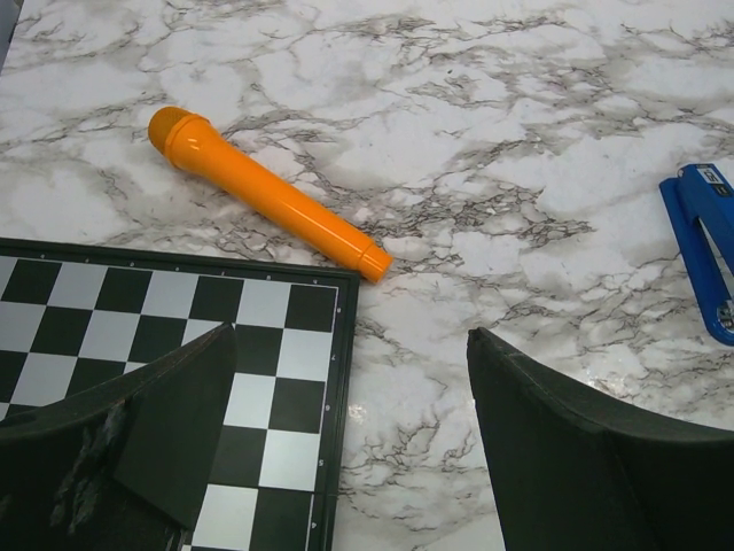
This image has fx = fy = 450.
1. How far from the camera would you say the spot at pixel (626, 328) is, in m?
The depth is 0.356 m.
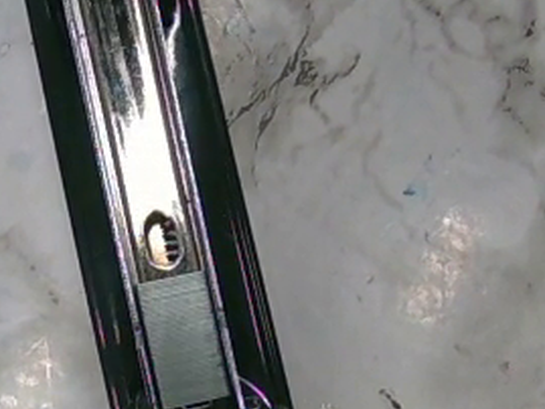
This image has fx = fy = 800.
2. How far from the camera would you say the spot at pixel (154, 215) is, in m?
The depth is 0.147 m.
